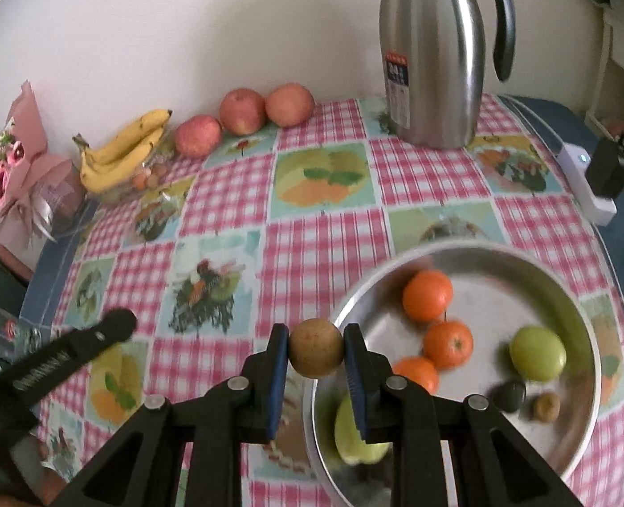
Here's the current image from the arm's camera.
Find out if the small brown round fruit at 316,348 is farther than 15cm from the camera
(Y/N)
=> N
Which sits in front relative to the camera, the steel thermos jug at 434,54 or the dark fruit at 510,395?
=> the dark fruit
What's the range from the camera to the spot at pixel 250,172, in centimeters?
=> 34.1cm
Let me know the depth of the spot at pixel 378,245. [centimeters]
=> 24.6cm
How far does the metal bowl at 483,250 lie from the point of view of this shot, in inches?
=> 7.4in
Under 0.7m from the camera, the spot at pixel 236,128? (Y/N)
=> Y
